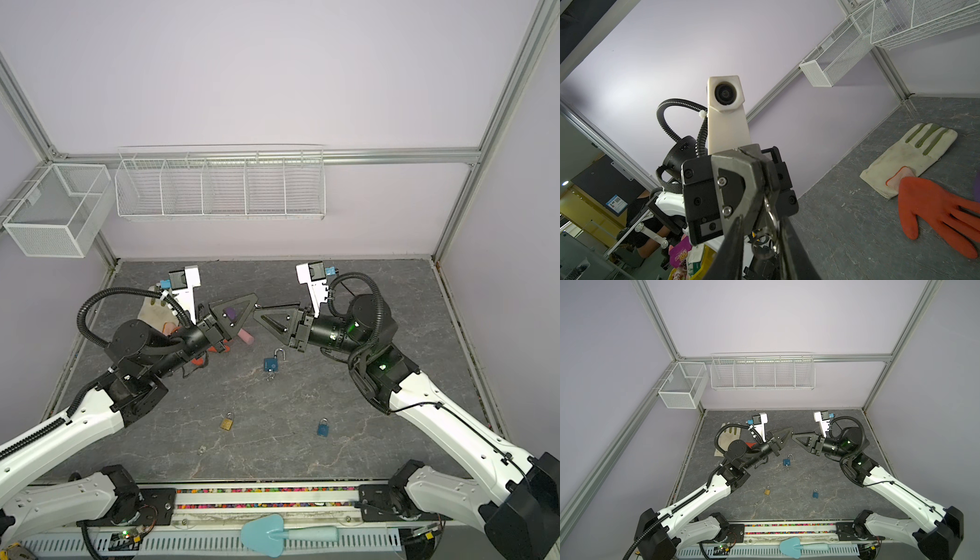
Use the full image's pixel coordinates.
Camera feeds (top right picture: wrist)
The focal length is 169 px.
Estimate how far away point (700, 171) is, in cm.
14.9
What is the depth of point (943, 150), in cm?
43.8
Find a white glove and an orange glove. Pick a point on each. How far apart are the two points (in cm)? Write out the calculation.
White glove: at (908, 154), depth ≈ 49.7 cm
Orange glove: at (934, 208), depth ≈ 35.5 cm
Offset across the image ≈ 11.2 cm
Depth offset = 49.7 - 35.5 = 14.2 cm
Total distance = sqrt(offset across the image^2 + depth offset^2) = sqrt(11.2^2 + 14.2^2) = 18.1 cm
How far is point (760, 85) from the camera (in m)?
0.675
